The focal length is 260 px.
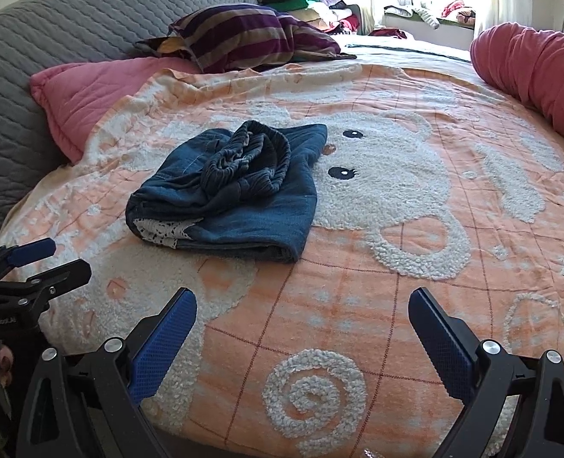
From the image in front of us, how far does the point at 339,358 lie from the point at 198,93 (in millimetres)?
638

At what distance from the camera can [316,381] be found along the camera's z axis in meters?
0.141

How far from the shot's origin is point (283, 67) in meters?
0.645

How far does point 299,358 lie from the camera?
152mm

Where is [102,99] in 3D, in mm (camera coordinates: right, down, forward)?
(-438, -300, 462)

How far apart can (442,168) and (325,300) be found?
23.9 cm

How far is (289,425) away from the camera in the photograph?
12.8 cm

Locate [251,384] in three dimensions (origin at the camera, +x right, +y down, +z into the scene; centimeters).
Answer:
(-2.1, 9.9, 14.6)

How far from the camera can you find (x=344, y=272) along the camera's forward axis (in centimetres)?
19.2

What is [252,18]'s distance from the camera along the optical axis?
615 millimetres

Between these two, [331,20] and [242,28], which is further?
[331,20]

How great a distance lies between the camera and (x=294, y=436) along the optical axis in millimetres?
124

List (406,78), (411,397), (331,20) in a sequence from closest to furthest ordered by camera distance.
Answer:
(411,397), (406,78), (331,20)

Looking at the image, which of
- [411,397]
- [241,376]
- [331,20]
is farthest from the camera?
[331,20]

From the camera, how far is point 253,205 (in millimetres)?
243

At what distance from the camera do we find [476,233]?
19.7 centimetres

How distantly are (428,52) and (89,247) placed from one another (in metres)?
1.434

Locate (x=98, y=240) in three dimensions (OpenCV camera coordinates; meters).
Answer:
(-0.223, 0.015, 0.262)

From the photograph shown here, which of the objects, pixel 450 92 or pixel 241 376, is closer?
pixel 241 376

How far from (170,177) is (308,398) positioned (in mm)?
238

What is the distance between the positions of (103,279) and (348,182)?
0.911 ft

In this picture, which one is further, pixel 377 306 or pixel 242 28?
pixel 242 28

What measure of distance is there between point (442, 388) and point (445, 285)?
0.079m
